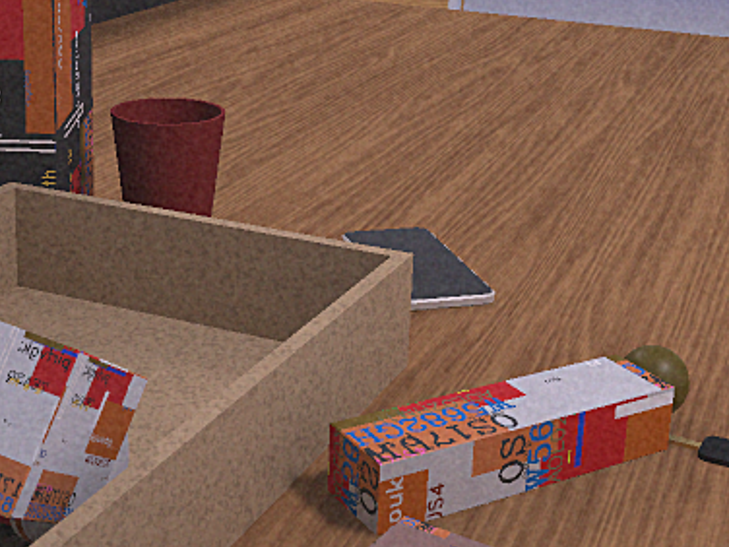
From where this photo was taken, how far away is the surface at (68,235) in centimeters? ~92.2 centimetres.
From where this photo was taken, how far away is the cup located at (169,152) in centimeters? ~98.4 centimetres.
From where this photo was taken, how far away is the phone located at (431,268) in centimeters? ~100.3 centimetres.
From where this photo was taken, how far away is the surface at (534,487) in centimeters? ~71.8 centimetres.
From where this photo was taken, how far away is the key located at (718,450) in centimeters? ~76.0 centimetres.
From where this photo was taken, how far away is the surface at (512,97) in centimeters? ~158.1 centimetres.
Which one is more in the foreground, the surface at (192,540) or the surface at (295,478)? The surface at (192,540).
